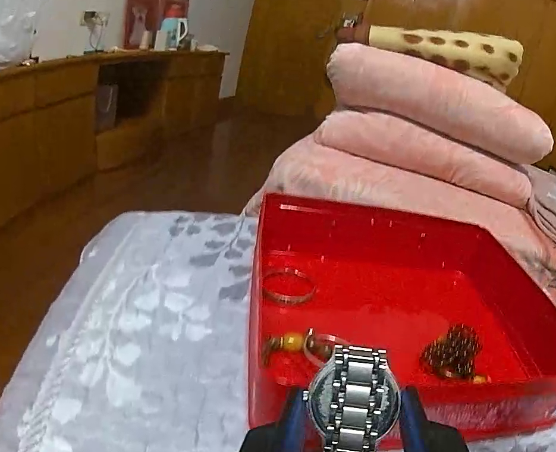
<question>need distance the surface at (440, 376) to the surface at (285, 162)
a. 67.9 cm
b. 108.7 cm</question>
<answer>a. 67.9 cm</answer>
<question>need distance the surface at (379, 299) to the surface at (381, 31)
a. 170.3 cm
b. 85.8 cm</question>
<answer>b. 85.8 cm</answer>
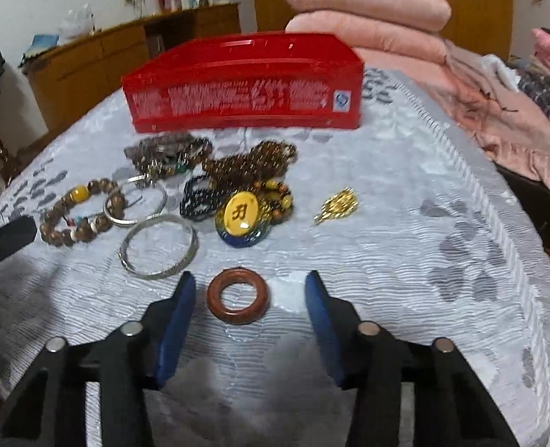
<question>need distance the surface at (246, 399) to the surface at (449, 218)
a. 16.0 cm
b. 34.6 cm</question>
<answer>a. 16.0 cm</answer>
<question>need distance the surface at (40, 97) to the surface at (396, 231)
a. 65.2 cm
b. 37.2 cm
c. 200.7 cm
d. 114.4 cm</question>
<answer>c. 200.7 cm</answer>
